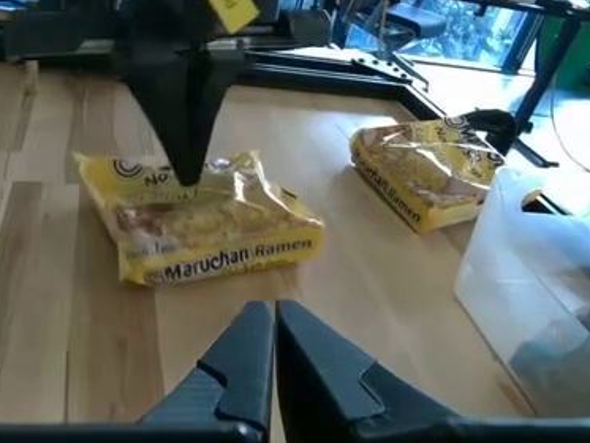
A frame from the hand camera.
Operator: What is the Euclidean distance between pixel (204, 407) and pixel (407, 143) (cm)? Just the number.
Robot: 40
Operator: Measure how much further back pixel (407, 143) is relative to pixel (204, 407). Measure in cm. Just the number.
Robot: 38
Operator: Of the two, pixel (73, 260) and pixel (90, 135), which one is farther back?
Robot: pixel (90, 135)
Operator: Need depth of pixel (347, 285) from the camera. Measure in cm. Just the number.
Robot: 32
